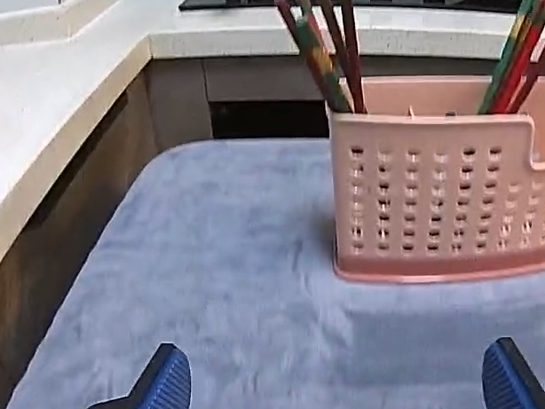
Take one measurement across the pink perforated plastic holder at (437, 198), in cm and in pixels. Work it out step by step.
True size ≈ 15.7 cm
Edges: (453, 77), (458, 279)
Size in pixels = sqrt((458 - 453)^2 + (279 - 77)^2) = 202 px
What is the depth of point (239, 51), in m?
0.764
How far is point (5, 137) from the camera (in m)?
0.496
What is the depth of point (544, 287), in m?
0.414
